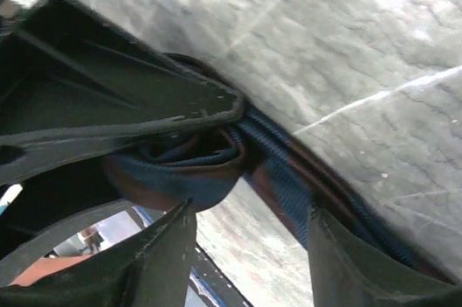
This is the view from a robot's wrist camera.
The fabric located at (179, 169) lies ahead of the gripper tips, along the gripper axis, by 9 millimetres.
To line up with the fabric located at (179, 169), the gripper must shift left.
